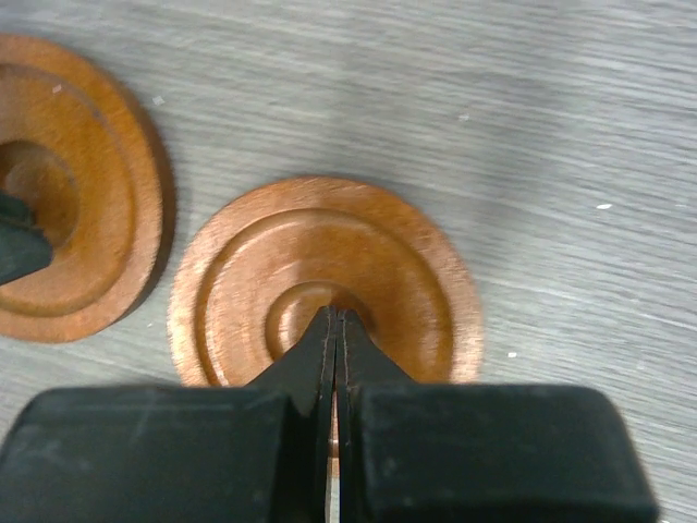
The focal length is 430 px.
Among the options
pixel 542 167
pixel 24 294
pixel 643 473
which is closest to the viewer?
pixel 643 473

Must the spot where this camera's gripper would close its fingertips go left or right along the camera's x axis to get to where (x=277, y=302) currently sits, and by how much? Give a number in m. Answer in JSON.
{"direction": "left", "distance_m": 0.021}

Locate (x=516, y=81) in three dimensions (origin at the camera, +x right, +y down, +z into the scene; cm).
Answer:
(5.4, -5.8, 13.2)

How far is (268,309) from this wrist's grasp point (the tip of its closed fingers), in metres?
0.024

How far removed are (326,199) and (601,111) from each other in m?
0.090

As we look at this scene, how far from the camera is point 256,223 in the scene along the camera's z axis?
0.142 m

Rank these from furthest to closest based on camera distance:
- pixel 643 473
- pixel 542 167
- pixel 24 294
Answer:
pixel 24 294
pixel 542 167
pixel 643 473

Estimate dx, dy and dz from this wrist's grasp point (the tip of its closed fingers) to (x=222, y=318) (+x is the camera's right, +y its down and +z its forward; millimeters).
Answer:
(-40, 1, 2)

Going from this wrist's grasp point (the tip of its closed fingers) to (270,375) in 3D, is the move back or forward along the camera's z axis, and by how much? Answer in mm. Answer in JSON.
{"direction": "back", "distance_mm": 62}

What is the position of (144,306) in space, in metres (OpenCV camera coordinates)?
(-0.077, 0.016, 0.165)

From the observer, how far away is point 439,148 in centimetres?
13.9

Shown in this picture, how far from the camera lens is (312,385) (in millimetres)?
82

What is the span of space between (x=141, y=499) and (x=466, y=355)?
0.406ft

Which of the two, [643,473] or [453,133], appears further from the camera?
[453,133]

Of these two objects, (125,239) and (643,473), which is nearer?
(643,473)

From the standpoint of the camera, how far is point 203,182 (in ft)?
0.499

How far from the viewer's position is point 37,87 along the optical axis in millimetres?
144

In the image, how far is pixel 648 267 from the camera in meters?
0.138

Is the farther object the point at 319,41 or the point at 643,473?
the point at 319,41

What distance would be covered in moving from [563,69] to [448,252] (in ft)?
0.216

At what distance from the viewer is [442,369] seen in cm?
14.3

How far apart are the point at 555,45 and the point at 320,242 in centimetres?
9.4

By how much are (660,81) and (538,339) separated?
0.288ft

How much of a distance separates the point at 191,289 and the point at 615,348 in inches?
5.80

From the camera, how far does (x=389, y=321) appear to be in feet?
0.476

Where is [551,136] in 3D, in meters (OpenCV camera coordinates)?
(0.066, -0.041, 0.134)

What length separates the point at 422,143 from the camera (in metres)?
0.140
